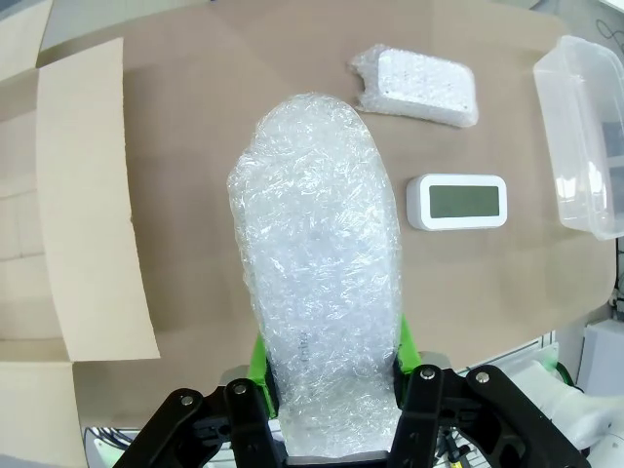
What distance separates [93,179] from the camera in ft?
0.997

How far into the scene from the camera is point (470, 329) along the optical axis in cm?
48.6

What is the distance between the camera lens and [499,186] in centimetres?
43.0

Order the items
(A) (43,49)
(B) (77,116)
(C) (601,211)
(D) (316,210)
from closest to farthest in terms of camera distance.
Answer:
(D) (316,210), (B) (77,116), (A) (43,49), (C) (601,211)

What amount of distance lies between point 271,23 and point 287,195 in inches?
16.99

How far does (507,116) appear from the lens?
479 mm

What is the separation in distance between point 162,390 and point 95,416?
0.137 m

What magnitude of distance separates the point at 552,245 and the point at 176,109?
24.31 inches

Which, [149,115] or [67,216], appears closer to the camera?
[67,216]

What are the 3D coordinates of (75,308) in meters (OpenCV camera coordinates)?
(-0.248, 0.075, 0.311)

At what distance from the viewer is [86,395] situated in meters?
0.417

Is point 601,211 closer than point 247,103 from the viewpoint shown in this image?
No

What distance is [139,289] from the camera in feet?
1.026

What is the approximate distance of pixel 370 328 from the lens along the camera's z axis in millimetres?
119

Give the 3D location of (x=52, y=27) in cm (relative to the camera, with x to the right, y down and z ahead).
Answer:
(-41.6, -33.8, 38.2)

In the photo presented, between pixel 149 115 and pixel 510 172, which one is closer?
pixel 149 115

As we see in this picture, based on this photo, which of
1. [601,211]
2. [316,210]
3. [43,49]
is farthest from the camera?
[601,211]

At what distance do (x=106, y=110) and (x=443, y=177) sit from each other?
395 millimetres

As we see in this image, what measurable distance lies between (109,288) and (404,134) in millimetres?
408

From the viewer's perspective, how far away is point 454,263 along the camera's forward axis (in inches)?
18.76

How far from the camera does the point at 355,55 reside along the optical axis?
1.459ft

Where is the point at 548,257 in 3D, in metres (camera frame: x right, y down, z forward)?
(0.402, 0.034, 0.501)

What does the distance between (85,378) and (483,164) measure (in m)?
0.672
